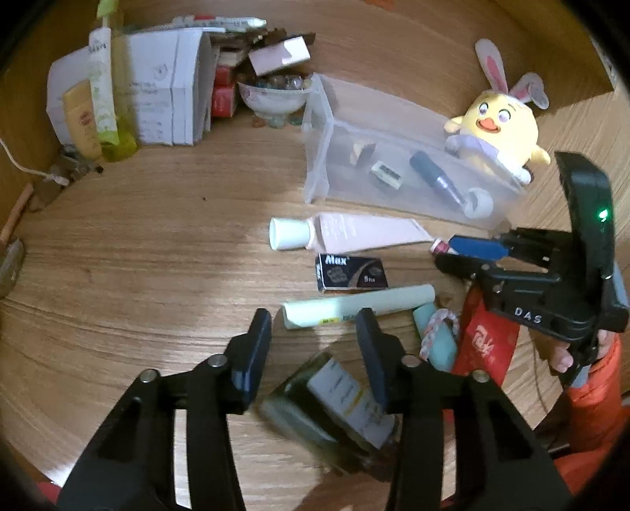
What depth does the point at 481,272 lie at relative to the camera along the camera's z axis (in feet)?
0.48

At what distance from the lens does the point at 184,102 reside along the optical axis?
0.586 ft

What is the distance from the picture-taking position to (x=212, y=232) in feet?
0.54

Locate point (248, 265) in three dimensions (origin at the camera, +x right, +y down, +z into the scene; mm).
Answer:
(-44, 8, 157)

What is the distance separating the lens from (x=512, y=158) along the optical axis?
0.869ft

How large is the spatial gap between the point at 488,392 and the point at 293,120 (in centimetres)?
34.1

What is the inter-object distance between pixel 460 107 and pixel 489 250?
1.200ft

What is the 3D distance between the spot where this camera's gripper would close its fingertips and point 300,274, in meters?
0.04

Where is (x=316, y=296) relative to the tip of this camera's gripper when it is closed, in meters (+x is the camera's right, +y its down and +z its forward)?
(0.002, -0.007, 0.024)

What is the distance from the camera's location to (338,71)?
304mm

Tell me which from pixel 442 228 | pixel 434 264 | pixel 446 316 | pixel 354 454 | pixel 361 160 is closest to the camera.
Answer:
pixel 354 454

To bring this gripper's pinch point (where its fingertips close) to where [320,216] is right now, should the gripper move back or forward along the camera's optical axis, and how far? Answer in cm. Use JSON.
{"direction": "forward", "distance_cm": 4.7}

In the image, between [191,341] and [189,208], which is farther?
[189,208]

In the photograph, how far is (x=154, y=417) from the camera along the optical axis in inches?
1.78

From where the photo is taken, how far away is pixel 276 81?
0.778ft

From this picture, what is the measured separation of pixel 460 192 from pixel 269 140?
0.714 feet

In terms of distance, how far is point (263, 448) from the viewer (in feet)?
0.30

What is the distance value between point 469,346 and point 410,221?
12.9cm

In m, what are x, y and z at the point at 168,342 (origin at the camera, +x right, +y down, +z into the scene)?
(-0.084, 0.051, 0.114)

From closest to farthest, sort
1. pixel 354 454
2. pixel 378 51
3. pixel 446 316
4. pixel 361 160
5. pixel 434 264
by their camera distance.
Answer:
1. pixel 354 454
2. pixel 446 316
3. pixel 361 160
4. pixel 434 264
5. pixel 378 51

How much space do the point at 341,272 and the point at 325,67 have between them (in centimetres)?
33.5

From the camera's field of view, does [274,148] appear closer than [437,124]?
Yes

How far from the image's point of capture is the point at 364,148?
6.43 inches

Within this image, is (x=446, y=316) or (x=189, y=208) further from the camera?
(x=189, y=208)

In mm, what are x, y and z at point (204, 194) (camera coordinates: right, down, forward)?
(-94, -51, 187)

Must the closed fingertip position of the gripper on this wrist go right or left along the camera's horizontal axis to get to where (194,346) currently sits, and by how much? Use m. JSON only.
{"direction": "left", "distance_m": 0.068}
